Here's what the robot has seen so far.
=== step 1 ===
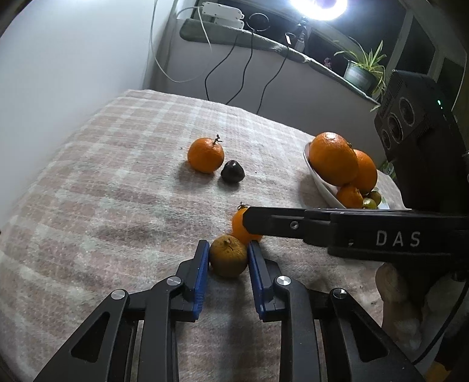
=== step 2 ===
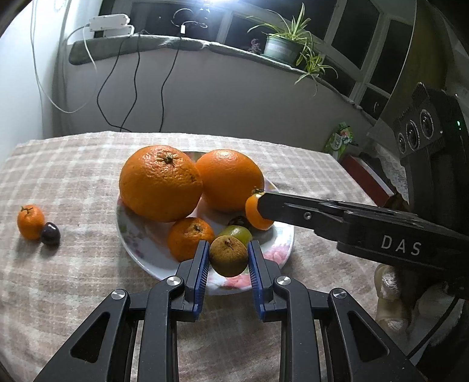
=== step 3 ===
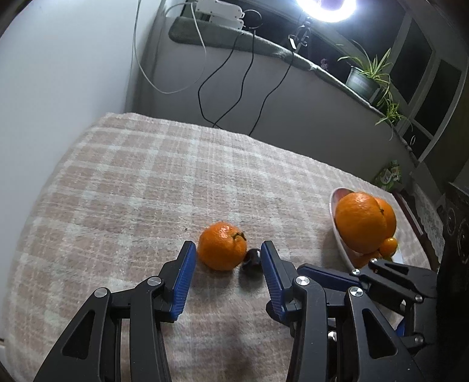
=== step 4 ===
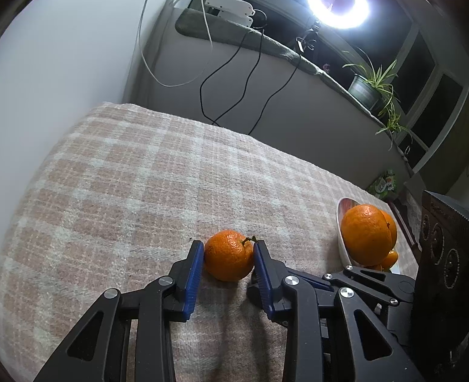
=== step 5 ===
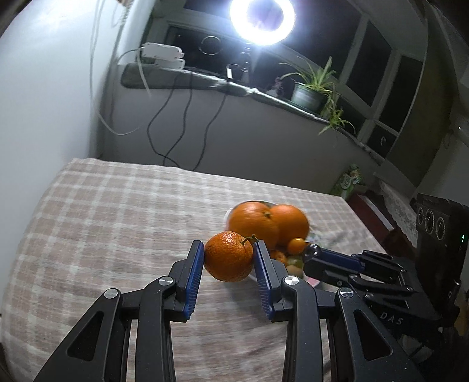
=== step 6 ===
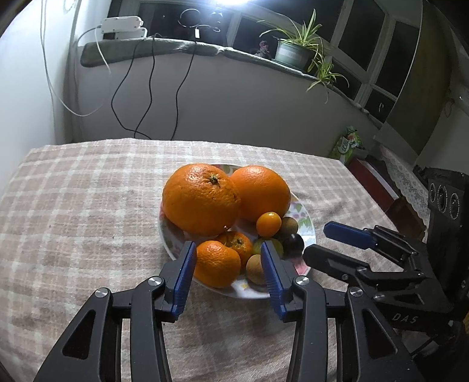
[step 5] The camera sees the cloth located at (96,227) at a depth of 20 centimeters.
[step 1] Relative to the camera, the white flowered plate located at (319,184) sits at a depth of 19 centimeters.
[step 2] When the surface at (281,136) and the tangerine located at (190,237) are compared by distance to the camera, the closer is the tangerine located at (190,237).
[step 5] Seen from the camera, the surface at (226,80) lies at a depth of 54 centimeters.
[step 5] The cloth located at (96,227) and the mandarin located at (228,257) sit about 21 centimeters from each other.
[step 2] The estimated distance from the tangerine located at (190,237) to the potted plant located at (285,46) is 73 centimeters.
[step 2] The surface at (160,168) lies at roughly 13 centimeters from the camera.
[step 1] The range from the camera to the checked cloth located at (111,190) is 13 centimeters.
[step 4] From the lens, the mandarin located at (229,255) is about 11 centimeters away.
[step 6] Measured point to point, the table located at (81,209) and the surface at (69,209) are 2 centimeters apart.
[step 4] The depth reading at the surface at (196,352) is 8 centimeters.
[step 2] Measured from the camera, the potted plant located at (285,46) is 52 centimeters away.
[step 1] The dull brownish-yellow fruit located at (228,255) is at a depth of 11 centimeters.
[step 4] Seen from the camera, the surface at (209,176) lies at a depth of 19 centimeters.
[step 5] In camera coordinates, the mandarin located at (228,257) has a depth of 11 centimeters.
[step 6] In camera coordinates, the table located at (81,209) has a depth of 17 centimeters.
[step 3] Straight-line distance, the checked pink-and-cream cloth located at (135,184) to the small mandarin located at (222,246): 11 centimeters.
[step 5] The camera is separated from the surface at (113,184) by 28 centimeters.
